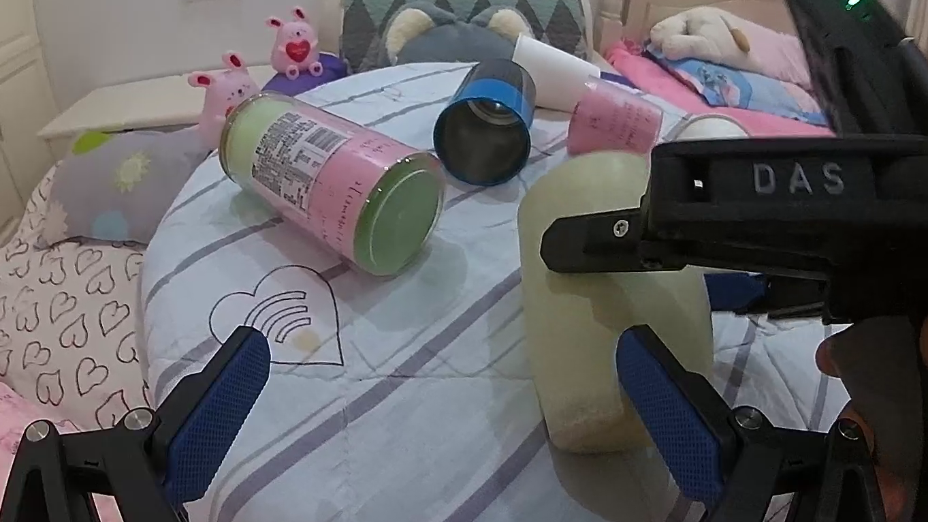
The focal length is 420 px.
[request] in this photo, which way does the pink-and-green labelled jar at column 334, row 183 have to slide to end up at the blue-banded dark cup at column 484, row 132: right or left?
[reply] right
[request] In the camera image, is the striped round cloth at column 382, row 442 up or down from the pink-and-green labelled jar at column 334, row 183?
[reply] down
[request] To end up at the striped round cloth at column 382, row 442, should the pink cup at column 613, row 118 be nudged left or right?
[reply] left
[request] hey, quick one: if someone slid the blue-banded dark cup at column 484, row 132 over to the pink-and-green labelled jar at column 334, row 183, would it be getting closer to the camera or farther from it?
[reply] closer
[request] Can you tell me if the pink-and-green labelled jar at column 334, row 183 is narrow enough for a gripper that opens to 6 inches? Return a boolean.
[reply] true
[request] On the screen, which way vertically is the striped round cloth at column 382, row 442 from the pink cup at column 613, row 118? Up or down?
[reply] down
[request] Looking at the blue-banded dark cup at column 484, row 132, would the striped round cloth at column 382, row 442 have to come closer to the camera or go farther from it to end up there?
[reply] farther
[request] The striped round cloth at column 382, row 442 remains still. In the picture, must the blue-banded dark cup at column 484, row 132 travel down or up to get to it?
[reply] down
